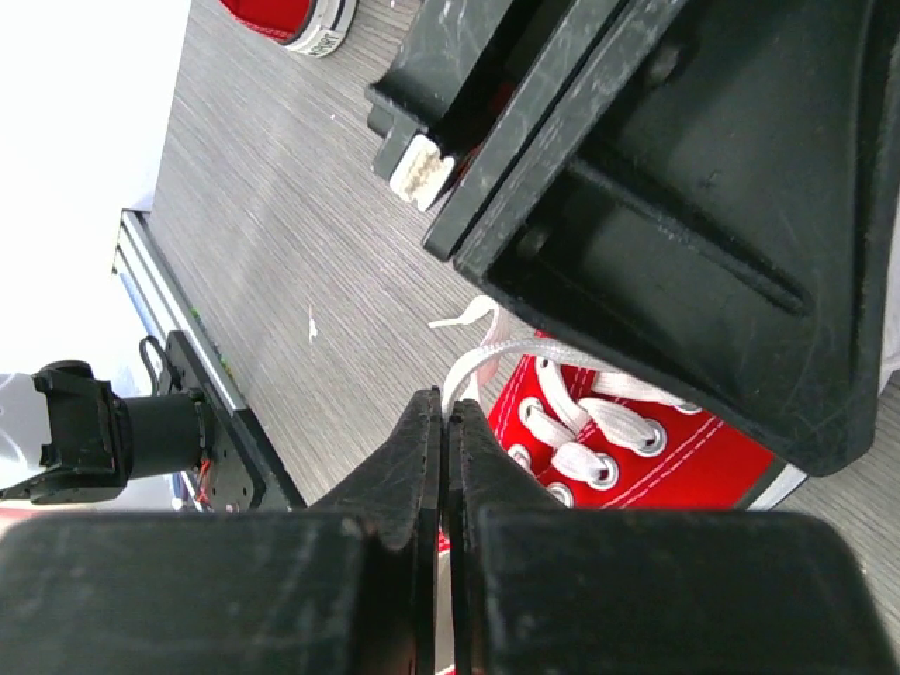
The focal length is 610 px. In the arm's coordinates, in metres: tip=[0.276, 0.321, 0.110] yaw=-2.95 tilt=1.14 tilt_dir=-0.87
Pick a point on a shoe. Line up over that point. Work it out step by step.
Shoe: pixel (623, 449)
Spot straight below the gripper: (556, 400)
Gap right in the image ≈ 0.022 m
Gap up in the image ≈ -0.012 m
Image right, in the arm's axes = (cos(yaw), sin(yaw)) = (cos(-2.95), sin(-2.95)) = (-0.982, -0.190)
Image up, in the arm's axes = (-sin(yaw), cos(yaw)) = (0.190, -0.982)
Move = gap right × image right + gap up × image up = 0.022 × (-0.982, -0.190) + (-0.012) × (0.190, -0.982) = (-0.024, 0.008) m
Target = tip + move = (0.276, 0.321) + (-0.024, 0.008) = (0.252, 0.329) m
Distance to move = √((-0.024)² + 0.008²) = 0.025 m
Lined up before the move (within 0.02 m)? 0.025 ≥ 0.02, so no
